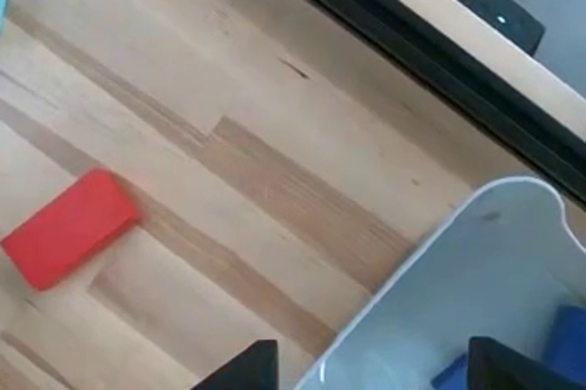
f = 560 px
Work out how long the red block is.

About 63 mm.

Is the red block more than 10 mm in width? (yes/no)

Yes.

